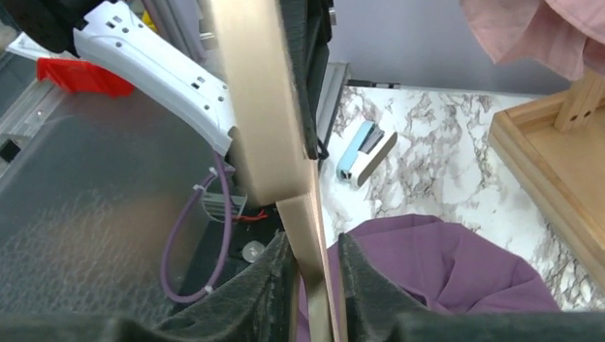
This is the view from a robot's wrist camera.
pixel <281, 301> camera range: 0.084 m
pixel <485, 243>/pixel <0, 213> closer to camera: Pixel <485, 243>
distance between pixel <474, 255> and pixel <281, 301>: 0.408 m
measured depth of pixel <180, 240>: 0.566 m
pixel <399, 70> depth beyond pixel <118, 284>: 0.179 m
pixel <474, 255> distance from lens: 0.439 m
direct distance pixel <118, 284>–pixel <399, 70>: 0.540 m
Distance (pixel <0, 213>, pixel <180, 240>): 0.301 m
